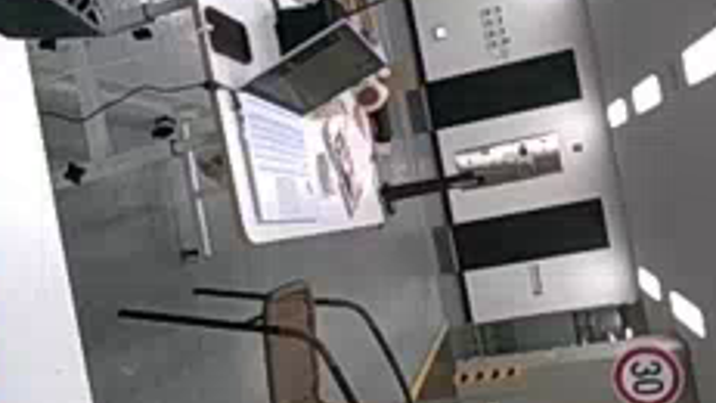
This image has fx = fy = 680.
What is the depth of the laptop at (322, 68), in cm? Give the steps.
Actual size ≈ 22.0 cm
Edge pixels: (272, 102), (365, 40)
Size in pixels = √((365 - 272)² + (102 - 40)²) = 112 px
Distance = focal length · actual size / size in pixels = 680 · 22.0 / 112 = 133.6 cm
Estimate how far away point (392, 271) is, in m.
6.012
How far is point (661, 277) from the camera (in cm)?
793.5
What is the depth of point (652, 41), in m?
6.424
